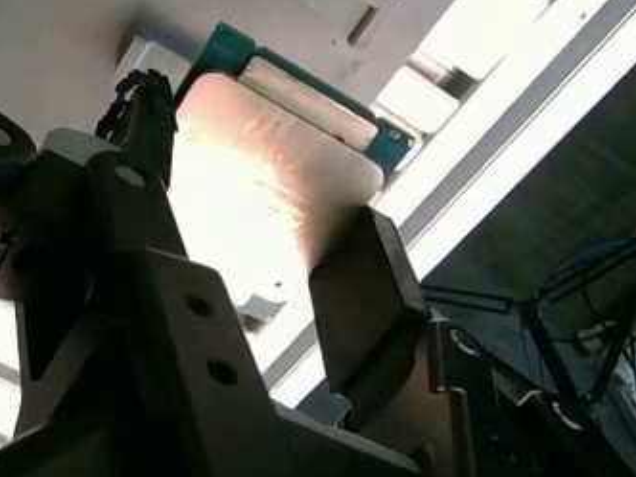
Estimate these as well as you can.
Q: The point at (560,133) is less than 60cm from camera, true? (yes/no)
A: Yes.
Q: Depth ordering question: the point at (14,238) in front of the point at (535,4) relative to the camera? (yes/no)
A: Yes.
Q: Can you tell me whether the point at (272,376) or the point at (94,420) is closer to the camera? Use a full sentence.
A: Measured from the camera, the closer of the point at (272,376) and the point at (94,420) is the point at (94,420).
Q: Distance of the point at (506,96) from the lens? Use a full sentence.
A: The distance between the lens and the point at (506,96) is 26cm.
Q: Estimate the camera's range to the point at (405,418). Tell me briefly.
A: The point at (405,418) sits 11cm from the camera.
